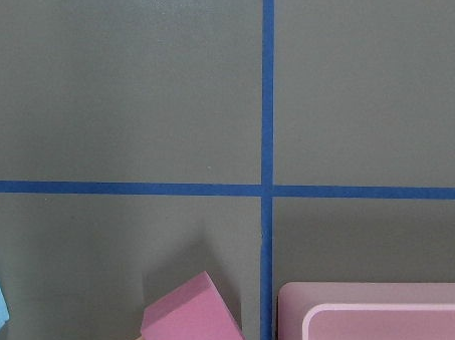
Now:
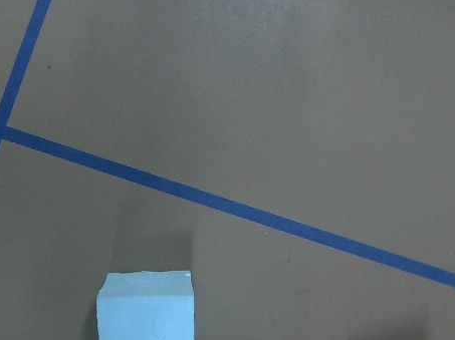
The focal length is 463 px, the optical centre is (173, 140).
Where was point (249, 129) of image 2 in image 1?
[7, 116]
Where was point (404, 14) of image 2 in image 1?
out of view
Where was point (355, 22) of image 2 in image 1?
[71, 0]
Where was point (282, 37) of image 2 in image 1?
[13, 31]
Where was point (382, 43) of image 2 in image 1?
[99, 11]
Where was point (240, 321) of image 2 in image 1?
[46, 281]
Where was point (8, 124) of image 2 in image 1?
out of view
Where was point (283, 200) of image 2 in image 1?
[53, 166]
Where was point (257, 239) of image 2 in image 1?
[40, 206]
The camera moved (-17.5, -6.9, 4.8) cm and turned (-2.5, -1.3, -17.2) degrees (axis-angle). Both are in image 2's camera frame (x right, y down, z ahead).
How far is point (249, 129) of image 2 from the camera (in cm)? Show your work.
In image 1: (7, 116)
Lens distortion: small
Without the rotation = (7, 116) rotated by (2.5, 1.3, 17.2) degrees = (35, 50)
Parallax in x = 35 − 249 = -214 px
Pixels from centre = 35 − 173 = -138 px
Depth = (focal length × move right − pixels from centre × move ahead) / parallax = (463 × (-17.5) − (-138) × 4.8) / (-214) = (-8102.5 − (-662.4)) / (-214) = -7440.1 / (-214) = 34.8 cm
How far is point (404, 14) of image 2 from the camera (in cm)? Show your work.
In image 1: out of view, so can't triangulate
Estimated depth ≈ 35.1 cm
